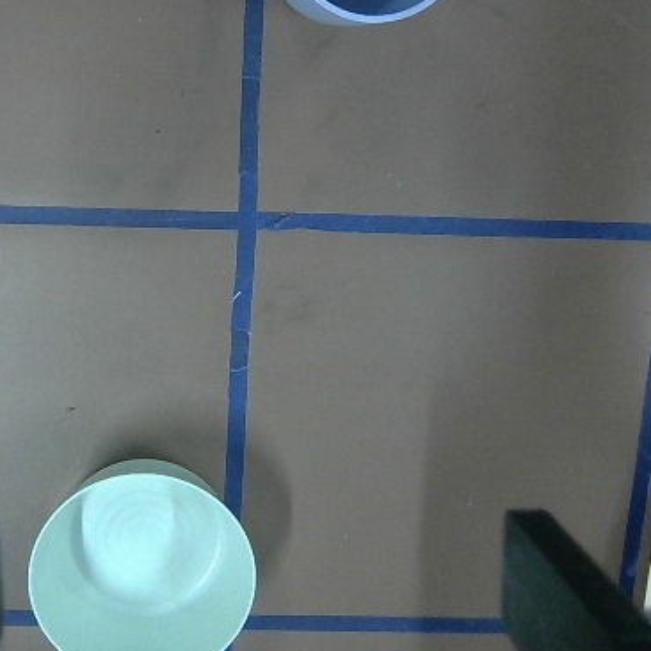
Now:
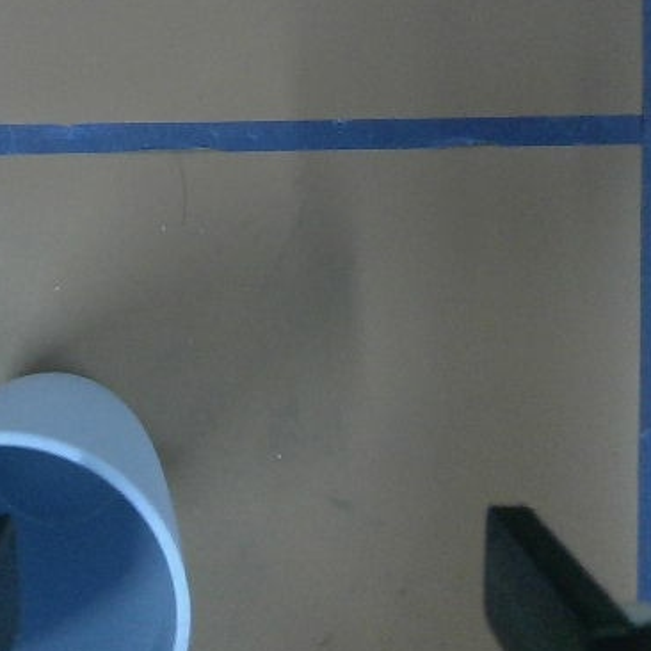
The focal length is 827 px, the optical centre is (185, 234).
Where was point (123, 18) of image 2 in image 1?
out of view
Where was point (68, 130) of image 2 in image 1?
out of view
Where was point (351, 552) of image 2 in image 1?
[502, 49]
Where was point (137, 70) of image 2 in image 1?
out of view
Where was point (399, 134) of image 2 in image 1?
out of view
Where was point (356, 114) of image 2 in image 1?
out of view
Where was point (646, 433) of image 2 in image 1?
out of view
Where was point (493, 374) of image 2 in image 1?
out of view
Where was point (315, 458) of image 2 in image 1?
out of view
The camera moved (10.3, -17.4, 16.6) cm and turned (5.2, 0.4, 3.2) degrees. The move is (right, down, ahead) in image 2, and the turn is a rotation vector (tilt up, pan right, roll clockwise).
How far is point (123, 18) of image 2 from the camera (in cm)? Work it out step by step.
Same point in image 1: out of view, so can't triangulate
Depth by eye ≈ 26.4 cm
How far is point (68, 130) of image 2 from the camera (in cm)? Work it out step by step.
Same point in image 1: out of view, so can't triangulate
Depth by eye ≈ 26.6 cm
